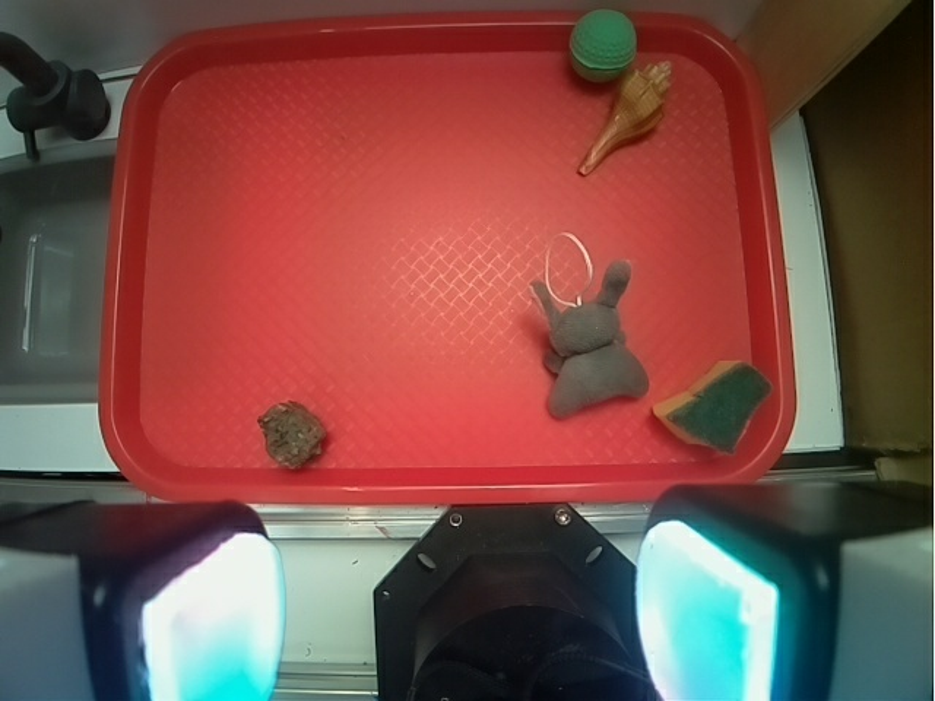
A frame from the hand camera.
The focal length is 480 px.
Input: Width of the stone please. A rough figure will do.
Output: 32 millimeters or so.
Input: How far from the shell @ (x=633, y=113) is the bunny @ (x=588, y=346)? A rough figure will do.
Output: Looks like 145 millimeters.
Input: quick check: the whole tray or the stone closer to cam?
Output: I'd say the stone.
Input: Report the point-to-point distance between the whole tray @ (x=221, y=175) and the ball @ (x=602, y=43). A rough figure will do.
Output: That's roughly 245 millimeters.
